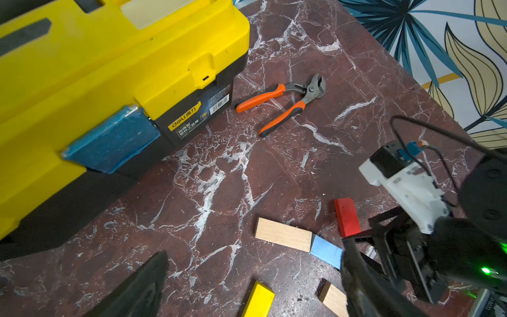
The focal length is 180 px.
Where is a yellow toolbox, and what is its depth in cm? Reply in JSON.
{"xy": [97, 62], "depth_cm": 13.5}
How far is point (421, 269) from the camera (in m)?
0.17
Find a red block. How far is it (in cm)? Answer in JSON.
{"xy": [344, 204], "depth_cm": 30.9}
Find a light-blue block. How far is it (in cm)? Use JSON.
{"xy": [324, 250], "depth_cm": 28.3}
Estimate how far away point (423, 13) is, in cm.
40.2
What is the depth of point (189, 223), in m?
0.28
